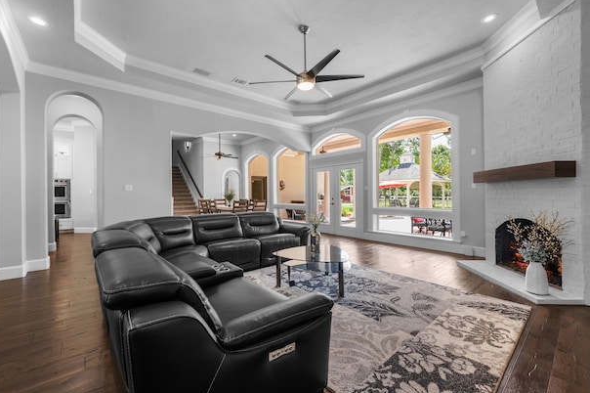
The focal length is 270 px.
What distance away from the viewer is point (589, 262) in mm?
2900

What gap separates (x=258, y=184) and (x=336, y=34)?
10104 mm

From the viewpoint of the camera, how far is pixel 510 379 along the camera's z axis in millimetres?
1762

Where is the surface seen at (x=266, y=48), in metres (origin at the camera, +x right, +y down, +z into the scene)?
(-0.46, -2.38, 4.43)

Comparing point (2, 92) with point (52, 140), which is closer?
point (2, 92)

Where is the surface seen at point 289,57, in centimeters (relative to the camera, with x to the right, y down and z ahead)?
(-9, -241, 475)

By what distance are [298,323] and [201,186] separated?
404 inches

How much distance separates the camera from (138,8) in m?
3.46

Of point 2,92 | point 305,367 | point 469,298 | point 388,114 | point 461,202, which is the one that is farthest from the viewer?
point 388,114

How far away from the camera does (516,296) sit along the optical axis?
123 inches

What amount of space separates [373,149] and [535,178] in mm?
3838

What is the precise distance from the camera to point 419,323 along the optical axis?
2514mm

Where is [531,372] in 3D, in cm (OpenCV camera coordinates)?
(160, 119, 182)

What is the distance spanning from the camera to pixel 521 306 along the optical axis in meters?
2.84

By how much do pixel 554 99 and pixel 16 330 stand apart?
616 centimetres

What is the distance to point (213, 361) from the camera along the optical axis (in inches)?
45.6

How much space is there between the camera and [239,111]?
22.2 feet

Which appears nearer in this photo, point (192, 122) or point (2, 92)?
point (2, 92)

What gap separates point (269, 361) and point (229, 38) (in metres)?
4.31

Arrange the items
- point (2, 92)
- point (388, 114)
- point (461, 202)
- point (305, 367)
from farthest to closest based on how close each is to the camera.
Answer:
point (388, 114) → point (461, 202) → point (2, 92) → point (305, 367)

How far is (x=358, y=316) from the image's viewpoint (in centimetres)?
267

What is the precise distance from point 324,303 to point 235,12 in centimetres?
367

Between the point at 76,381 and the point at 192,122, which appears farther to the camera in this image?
the point at 192,122
